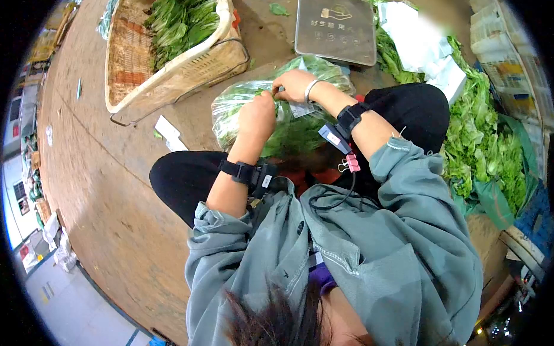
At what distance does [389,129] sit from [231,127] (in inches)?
13.90

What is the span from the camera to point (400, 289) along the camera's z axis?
0.113 m

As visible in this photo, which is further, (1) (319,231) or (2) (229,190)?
(2) (229,190)

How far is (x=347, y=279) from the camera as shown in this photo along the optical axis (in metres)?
0.151

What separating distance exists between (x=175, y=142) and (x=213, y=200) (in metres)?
0.585

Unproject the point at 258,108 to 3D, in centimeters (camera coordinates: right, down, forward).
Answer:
(-3.5, -12.1, 32.7)

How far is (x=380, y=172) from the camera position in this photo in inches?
9.89

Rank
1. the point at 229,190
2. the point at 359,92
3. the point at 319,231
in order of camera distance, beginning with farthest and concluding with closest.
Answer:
the point at 359,92
the point at 229,190
the point at 319,231

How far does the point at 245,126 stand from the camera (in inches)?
12.93

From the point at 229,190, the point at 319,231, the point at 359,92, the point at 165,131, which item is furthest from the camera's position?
the point at 165,131

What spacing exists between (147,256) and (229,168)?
1302 mm

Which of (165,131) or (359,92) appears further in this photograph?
(165,131)

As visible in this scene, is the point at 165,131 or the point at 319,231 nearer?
the point at 319,231

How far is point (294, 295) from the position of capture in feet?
0.539

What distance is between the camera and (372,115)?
257mm

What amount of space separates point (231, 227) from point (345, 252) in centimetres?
19.0

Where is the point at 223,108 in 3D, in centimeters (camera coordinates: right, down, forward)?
(-14.4, -17.2, 45.6)

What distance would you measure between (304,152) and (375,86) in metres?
0.461

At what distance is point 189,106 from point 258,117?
535 millimetres

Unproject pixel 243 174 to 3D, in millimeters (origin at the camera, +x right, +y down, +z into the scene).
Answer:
(-60, 3, 322)

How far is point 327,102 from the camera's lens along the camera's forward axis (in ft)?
0.965

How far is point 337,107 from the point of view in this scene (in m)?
0.284

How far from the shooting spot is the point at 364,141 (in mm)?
267
